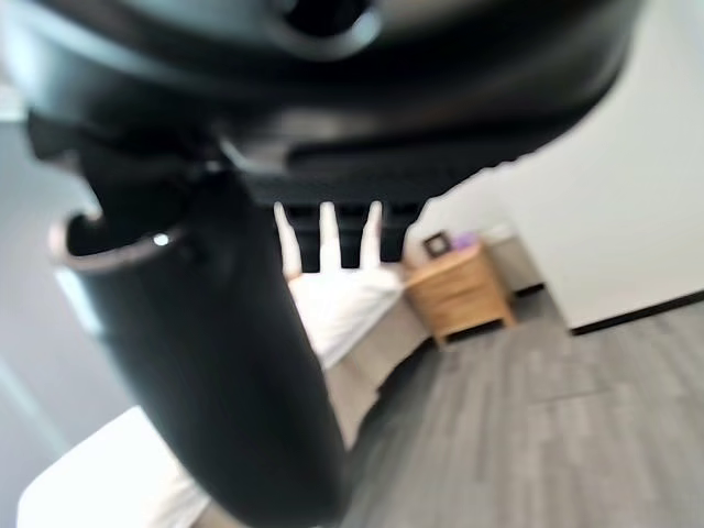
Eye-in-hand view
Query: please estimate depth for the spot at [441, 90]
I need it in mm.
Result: 55
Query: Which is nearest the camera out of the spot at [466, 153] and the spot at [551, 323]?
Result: spot at [466, 153]
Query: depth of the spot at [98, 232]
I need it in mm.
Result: 70
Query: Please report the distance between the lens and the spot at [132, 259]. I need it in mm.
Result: 69
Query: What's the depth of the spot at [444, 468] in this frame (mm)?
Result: 1076
